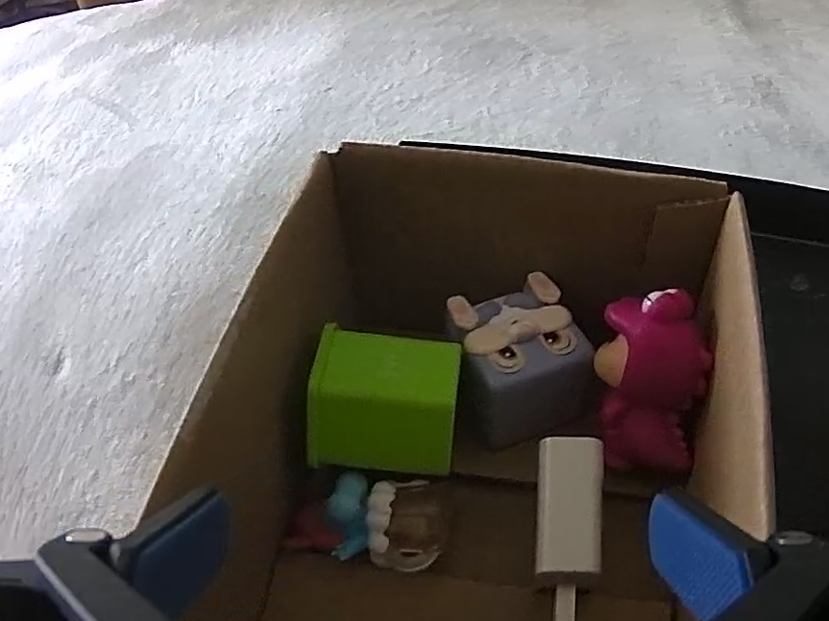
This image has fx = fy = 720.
Point to a small blue toy.
Answer:
346,513
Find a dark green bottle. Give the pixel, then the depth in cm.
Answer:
Can't see any dark green bottle
width check, the glossy green block vs 3 cm: is it wider
Answer:
Yes
At which pixel can you see an open cardboard box, and how far away, in cm?
Answer:
740,360, 20 cm
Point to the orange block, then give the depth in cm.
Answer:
Not visible
